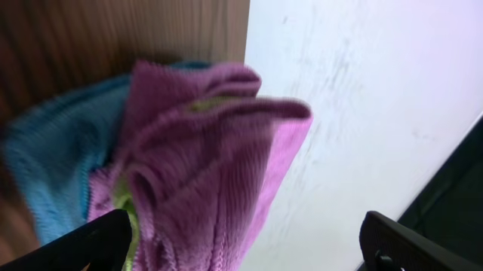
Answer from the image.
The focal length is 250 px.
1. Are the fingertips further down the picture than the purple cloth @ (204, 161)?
Yes
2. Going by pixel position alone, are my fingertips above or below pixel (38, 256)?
Above
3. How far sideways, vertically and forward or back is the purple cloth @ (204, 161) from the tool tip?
Left: 2.0cm; up: 0.4cm; forward: 3.8cm
